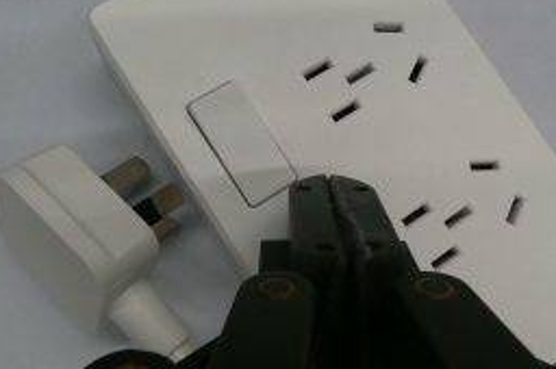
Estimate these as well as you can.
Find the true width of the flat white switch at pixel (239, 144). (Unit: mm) 14 mm
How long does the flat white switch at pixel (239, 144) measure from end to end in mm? 30 mm
